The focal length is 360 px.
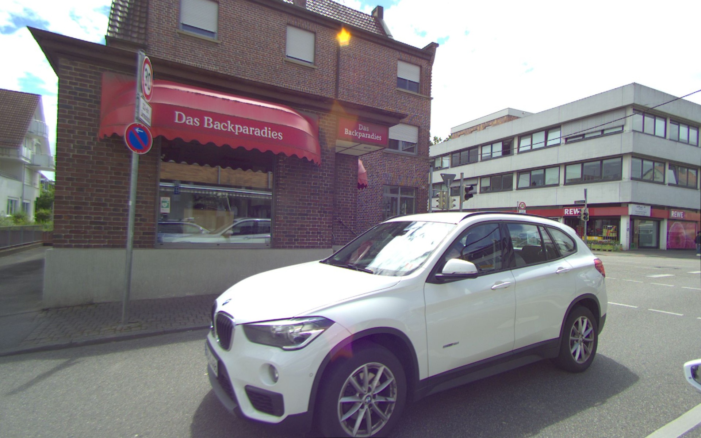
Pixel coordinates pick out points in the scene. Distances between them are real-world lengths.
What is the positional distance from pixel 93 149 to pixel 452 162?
44994 mm

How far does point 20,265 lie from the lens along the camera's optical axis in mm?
11062

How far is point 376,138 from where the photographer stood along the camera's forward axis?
8840 mm

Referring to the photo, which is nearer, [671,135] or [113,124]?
[113,124]

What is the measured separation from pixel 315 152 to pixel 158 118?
280 centimetres

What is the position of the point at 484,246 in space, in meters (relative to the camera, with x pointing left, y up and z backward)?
(-1.17, -0.22, -3.21)

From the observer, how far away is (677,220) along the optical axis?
1241 inches

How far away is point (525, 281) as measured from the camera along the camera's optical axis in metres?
3.23

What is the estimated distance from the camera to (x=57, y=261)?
19.0 feet

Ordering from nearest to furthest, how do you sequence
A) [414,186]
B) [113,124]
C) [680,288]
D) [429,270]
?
[429,270]
[113,124]
[680,288]
[414,186]

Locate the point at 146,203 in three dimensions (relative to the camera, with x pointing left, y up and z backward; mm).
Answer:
(3687, 307, -6432)

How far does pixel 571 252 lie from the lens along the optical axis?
3932 mm

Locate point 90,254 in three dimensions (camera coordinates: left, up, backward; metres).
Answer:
(4.37, -0.52, -5.98)

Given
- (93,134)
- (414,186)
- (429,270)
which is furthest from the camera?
(414,186)

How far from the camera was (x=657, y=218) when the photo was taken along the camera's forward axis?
30403 millimetres

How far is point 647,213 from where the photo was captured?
94.9 feet

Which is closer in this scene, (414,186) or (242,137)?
(242,137)

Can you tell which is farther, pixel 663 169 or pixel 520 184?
pixel 520 184

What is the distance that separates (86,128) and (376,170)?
39.4ft

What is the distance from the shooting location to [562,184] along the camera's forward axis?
3202cm

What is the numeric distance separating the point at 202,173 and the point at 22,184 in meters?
28.4

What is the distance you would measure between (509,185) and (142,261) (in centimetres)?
4433

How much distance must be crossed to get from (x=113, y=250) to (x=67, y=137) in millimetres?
1917
